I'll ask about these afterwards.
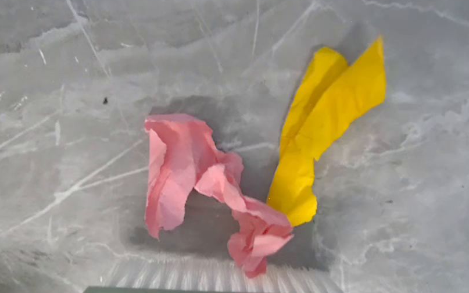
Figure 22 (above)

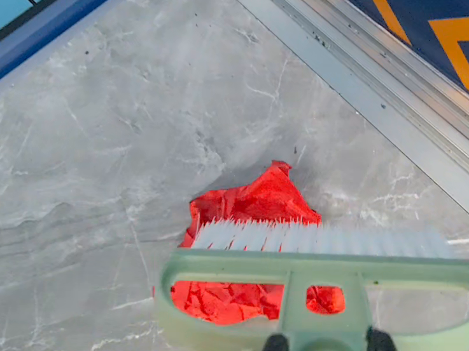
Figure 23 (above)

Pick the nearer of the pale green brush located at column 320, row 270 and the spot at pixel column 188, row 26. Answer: the pale green brush located at column 320, row 270
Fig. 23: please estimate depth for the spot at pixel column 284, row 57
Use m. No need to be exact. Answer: 0.32 m
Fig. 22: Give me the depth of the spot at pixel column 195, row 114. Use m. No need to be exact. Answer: 0.20 m
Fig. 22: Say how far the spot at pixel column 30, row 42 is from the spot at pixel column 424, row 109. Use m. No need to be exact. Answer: 0.20 m
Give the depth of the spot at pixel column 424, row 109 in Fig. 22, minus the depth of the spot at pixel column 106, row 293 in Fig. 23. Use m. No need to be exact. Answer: -0.11 m
